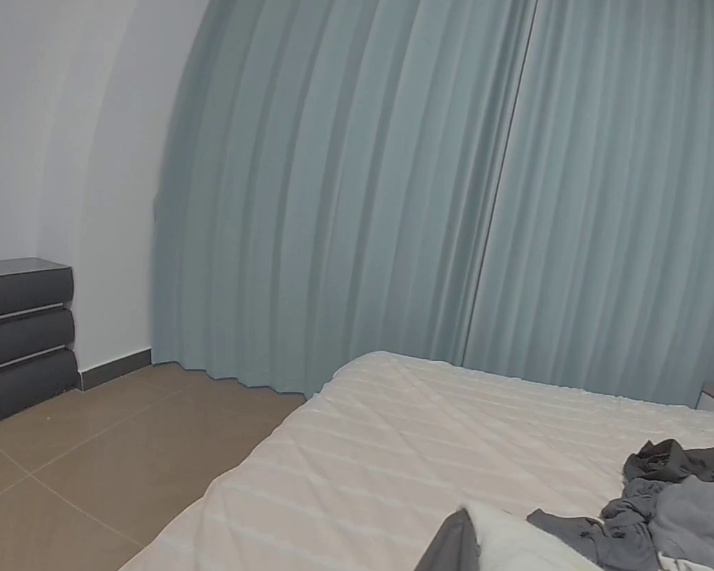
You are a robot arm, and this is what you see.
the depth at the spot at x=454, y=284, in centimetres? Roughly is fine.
around 147 cm
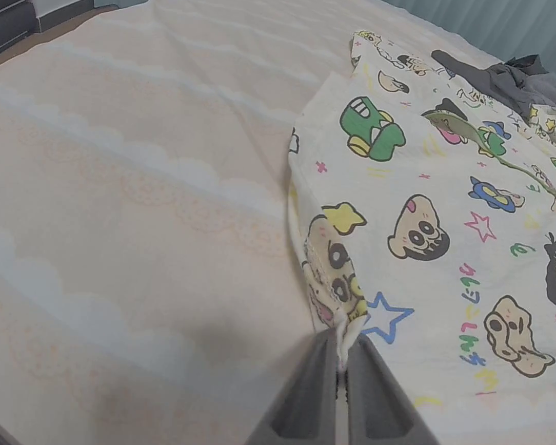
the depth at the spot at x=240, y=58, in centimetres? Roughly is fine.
around 22 cm
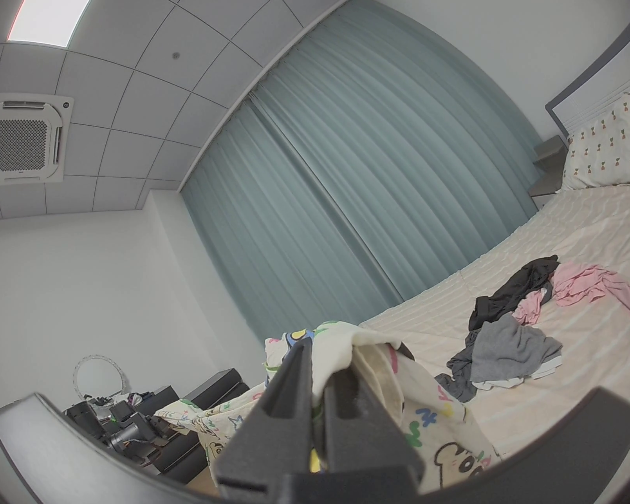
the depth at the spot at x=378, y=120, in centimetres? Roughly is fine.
around 136 cm
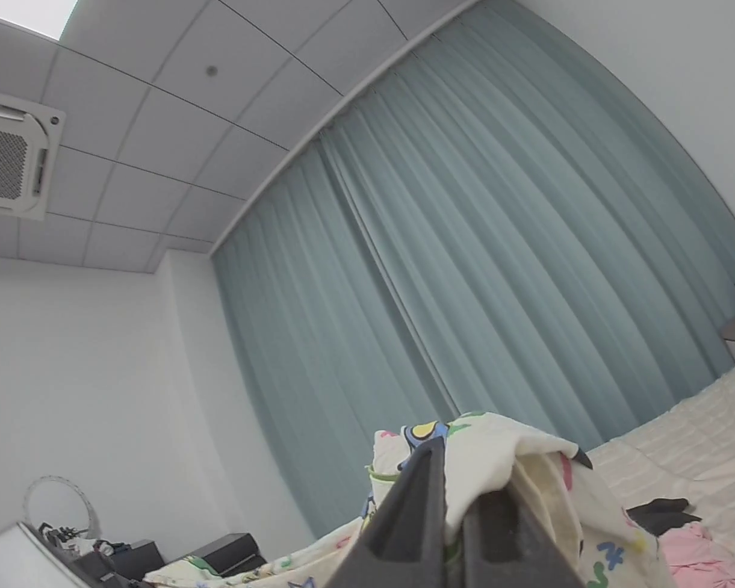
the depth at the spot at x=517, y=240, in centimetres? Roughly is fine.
around 137 cm
